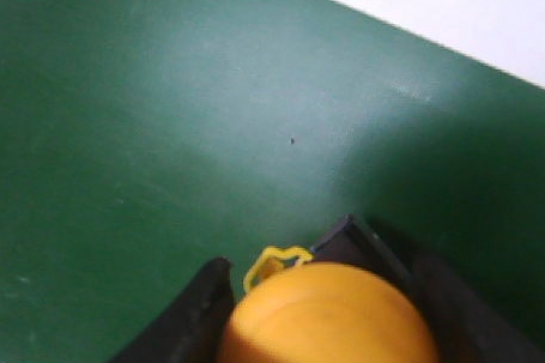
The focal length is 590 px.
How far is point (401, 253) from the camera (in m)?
0.171
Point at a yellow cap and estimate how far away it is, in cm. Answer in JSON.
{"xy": [328, 360], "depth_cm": 8.7}
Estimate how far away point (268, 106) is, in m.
0.179
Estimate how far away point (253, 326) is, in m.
0.092
